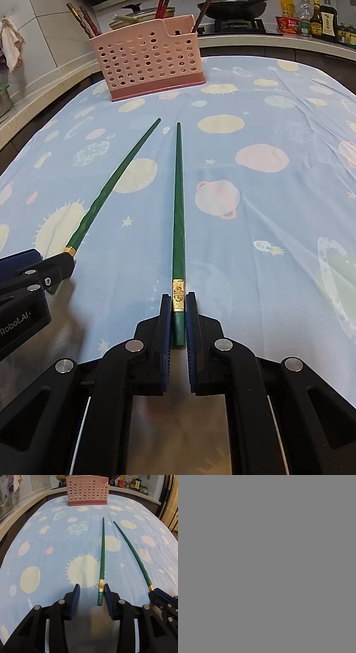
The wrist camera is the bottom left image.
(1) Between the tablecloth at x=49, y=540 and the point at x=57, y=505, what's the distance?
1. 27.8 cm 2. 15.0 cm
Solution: 1
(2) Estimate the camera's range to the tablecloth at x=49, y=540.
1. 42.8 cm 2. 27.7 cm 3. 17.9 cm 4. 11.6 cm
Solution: 3
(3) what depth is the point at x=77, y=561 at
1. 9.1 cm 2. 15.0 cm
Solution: 2
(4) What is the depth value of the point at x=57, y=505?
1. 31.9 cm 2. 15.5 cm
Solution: 1
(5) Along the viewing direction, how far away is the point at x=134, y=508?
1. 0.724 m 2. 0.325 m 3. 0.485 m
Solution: 2
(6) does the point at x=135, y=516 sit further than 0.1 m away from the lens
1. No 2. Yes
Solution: 2
